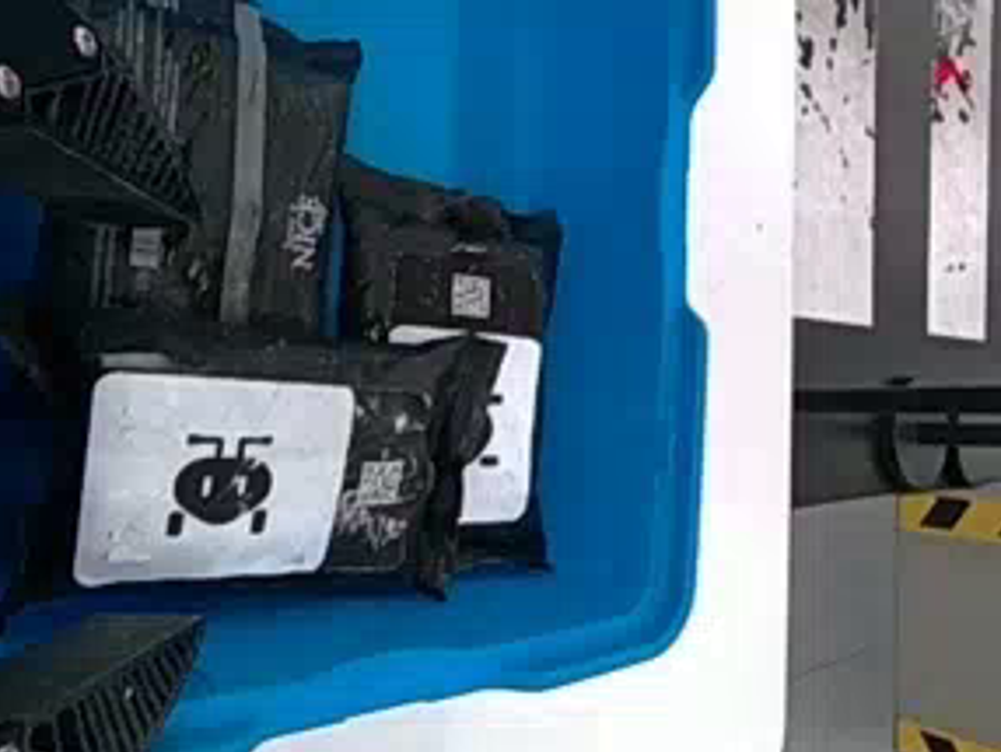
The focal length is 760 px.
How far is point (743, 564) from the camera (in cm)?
40.9
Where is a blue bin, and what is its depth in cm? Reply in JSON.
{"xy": [523, 96], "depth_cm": 30.3}
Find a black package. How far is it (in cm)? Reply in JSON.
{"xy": [274, 456], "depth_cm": 19.5}
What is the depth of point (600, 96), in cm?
28.5
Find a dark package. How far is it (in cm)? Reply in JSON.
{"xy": [449, 260], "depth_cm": 25.7}
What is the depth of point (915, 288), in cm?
218.2
